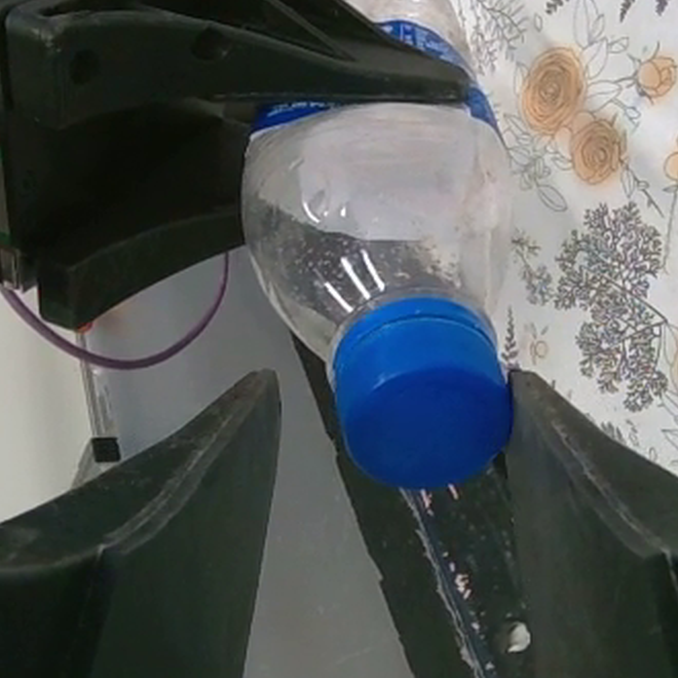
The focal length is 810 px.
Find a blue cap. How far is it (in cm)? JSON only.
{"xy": [424, 405], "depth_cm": 13.2}
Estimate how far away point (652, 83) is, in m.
0.321
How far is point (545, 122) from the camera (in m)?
0.368
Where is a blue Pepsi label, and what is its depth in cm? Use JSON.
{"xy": [413, 35], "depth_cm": 25.0}
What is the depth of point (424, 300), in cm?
14.3
